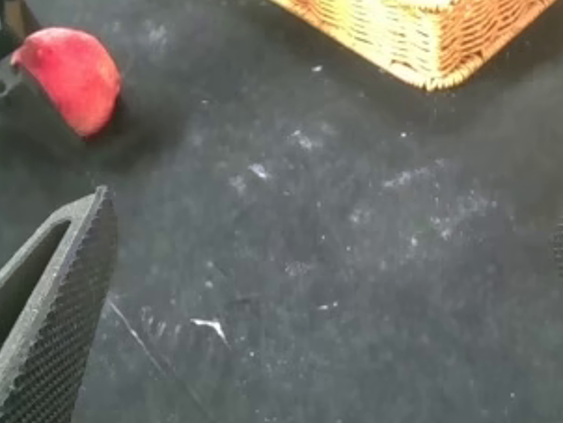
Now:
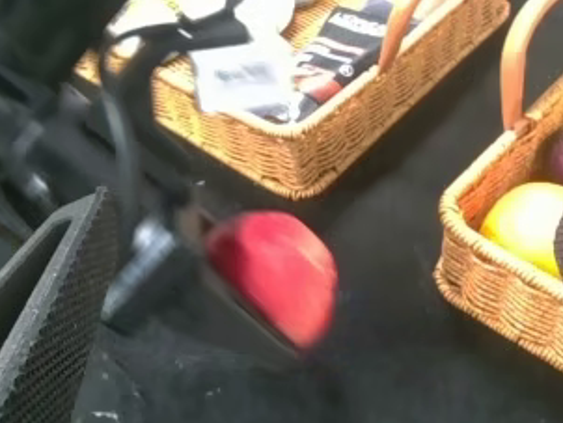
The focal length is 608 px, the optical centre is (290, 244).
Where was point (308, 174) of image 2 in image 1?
[449, 58]
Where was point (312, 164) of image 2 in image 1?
[454, 46]
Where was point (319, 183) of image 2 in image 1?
[460, 70]
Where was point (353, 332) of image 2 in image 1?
[498, 249]
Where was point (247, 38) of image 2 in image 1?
out of view
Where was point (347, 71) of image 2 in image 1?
out of view
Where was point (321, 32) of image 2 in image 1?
out of view
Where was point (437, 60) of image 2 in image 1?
out of view
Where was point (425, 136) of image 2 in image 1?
out of view
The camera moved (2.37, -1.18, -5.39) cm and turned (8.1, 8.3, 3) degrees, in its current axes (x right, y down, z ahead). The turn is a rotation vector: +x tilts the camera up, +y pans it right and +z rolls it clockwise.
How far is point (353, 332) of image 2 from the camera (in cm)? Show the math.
Match in image 1: (498, 249)
Lens distortion: small
With the camera's turn undone = (498, 249) rotated by (-8.1, -8.3, -3) degrees = (407, 326)
Shift in x = 407 - 353 = 54 px
Pixels from centre = 407 - 290 = 117 px
Depth = (focal length * move right - pixels from centre * move ahead) / shift = (608 * 2.37 - 117 * (-5.39)) / 54 = (1440.96 - (-630.63)) / 54 = 2071.59 / 54 = 38.4 cm
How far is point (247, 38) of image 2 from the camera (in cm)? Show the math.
Match in image 1: out of view, so can't triangulate
Estimated depth: about 24.2 cm
